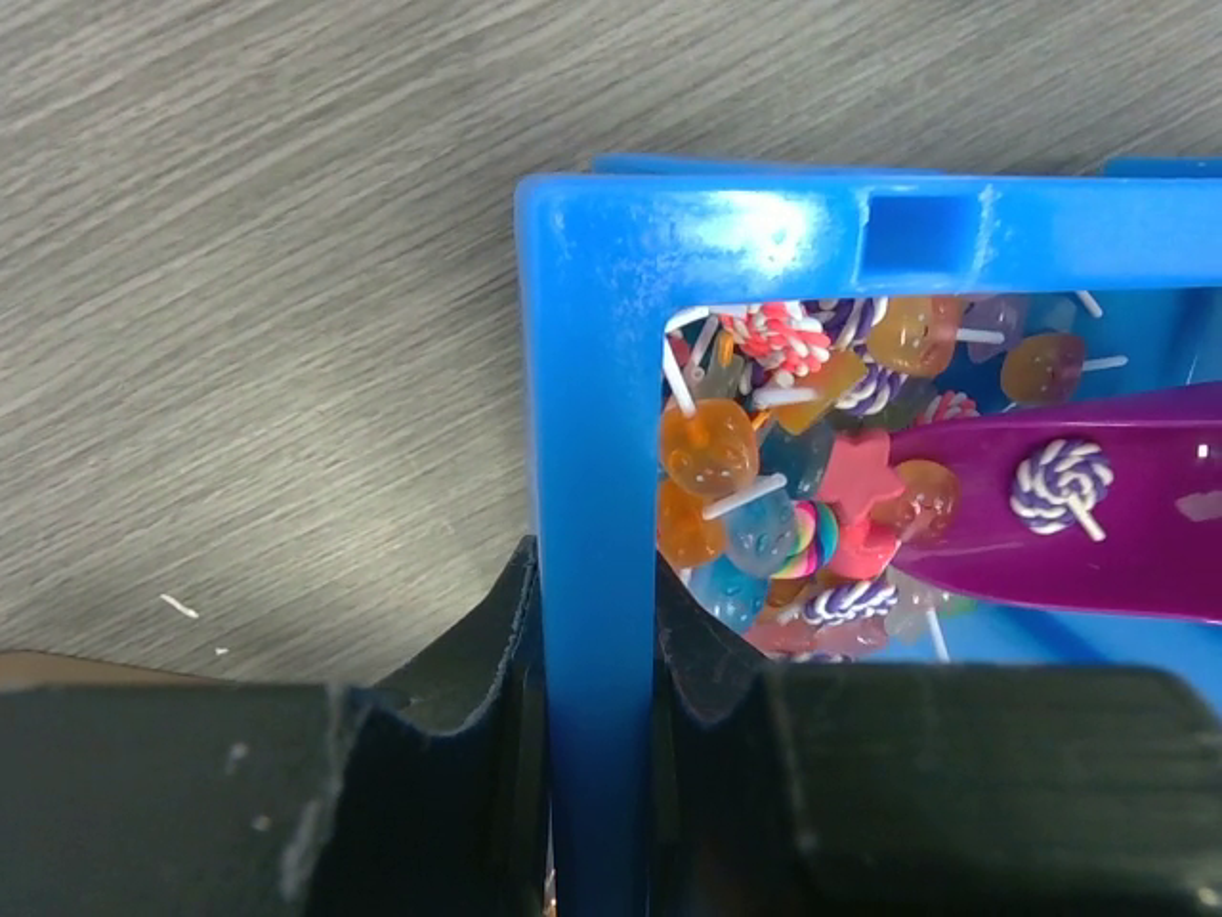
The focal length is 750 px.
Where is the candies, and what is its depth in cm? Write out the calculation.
Location: (791, 469)
Edges: (797, 434), (797, 499)
Size in pixels = 499 - 434 = 65 px
Physical size ≈ 1.7 cm
Depth = focal length × physical size / size in pixels = 750 × 1.7 / 65 = 19.6 cm
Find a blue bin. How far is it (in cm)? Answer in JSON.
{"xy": [766, 220], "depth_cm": 7.6}
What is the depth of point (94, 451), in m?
0.19
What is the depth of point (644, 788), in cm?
10.0
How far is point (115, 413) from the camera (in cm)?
18.6
